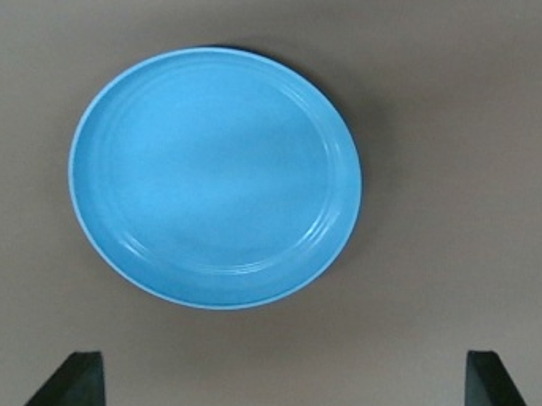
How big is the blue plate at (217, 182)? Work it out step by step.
True size: about 19.6 cm
Opposite edges: (70, 178), (361, 178)
Size in pixels = 361 - 70 = 291 px
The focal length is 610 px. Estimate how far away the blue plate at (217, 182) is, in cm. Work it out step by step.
Depth = focal length * true size / size in pixels = 610 * 19.6 / 291 = 41.1 cm
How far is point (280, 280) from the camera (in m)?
0.450
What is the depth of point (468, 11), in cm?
40.4
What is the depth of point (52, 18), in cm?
39.5
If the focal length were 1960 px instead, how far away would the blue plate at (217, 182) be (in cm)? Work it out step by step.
Depth = focal length * true size / size in pixels = 1960 * 19.6 / 291 = 132.0 cm
